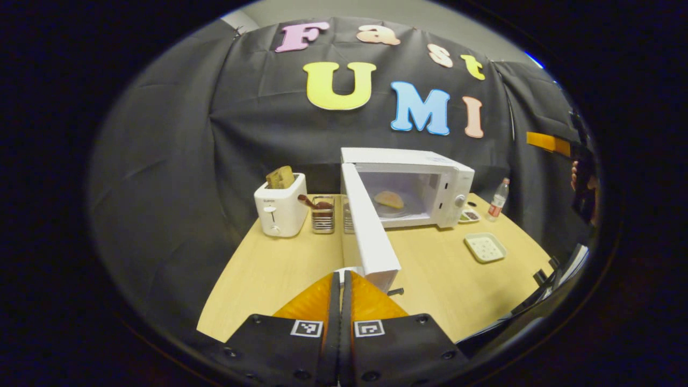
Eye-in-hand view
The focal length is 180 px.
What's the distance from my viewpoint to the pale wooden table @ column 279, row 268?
40 centimetres.

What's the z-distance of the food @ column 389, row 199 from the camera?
61 centimetres.

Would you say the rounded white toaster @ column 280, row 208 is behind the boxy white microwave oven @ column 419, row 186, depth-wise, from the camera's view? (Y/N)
N.

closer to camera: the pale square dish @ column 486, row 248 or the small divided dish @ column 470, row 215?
The pale square dish.

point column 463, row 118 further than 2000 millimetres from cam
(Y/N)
N.

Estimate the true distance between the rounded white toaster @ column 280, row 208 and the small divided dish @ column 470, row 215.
79 centimetres.

